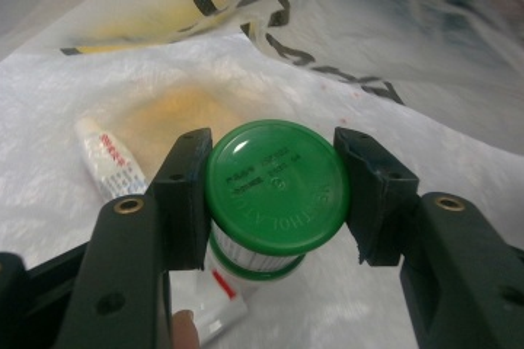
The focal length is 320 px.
Operator: If the gripper always grabs whichever remaining object is closest to the camera, would it grab the white tube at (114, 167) earlier than the green cap at (275, 189)?
Robot: no
Operator: Suppose the image is cut down the middle and the two halves trade places. Would the white tube then sit in the left-hand half?
Robot: no
Operator: If a visual-servo error is the white tube's pixel position minus the green cap at (275, 189)'s, does the x part of that error point left or right?
Robot: left
Operator: Which would a tape measure from the camera show a bigger reading for, the green cap at (275, 189) or the white tube?
Robot: the white tube
